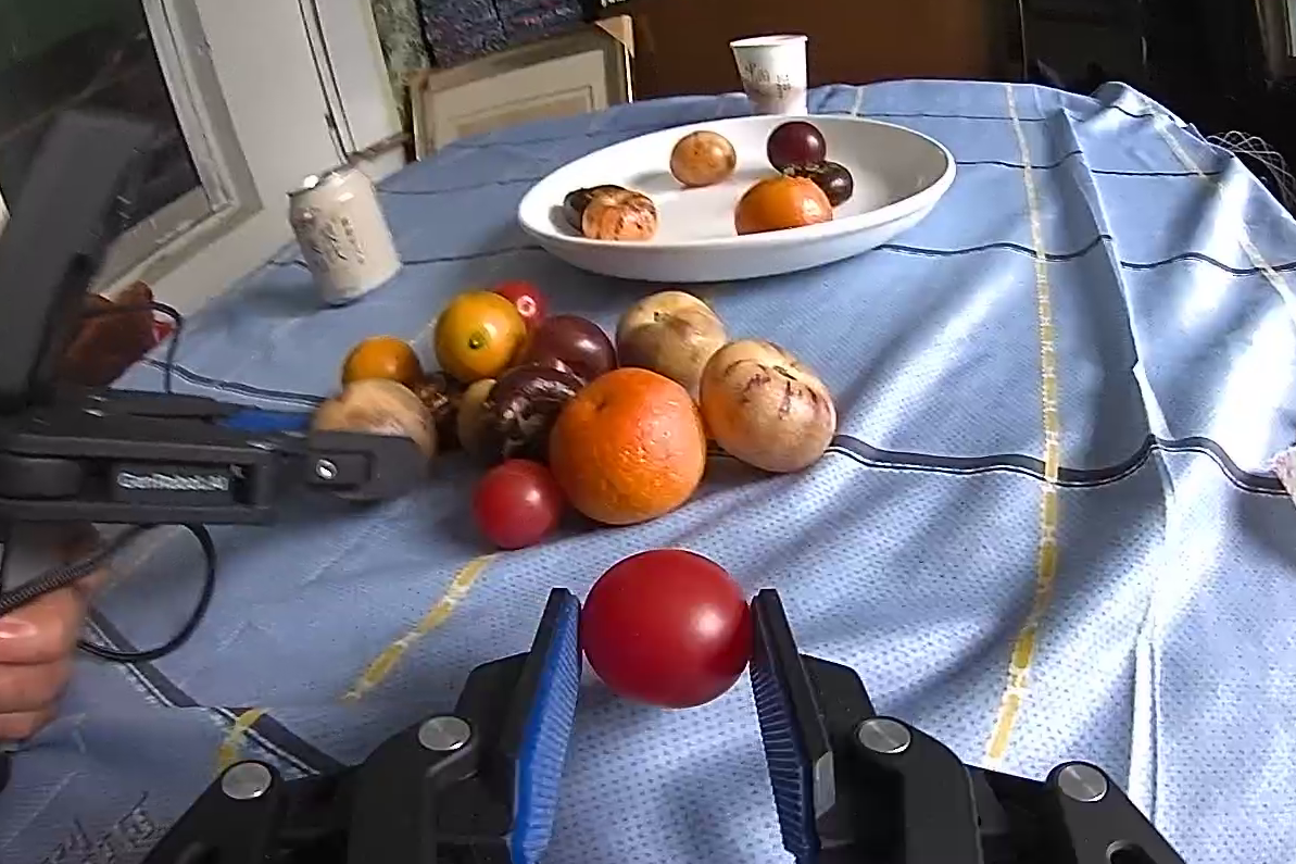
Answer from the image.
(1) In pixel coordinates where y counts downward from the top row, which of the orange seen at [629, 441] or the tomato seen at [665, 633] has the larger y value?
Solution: the tomato
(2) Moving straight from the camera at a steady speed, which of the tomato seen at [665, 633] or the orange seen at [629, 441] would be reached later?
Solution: the orange
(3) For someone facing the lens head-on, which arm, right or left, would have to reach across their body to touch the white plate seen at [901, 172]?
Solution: right
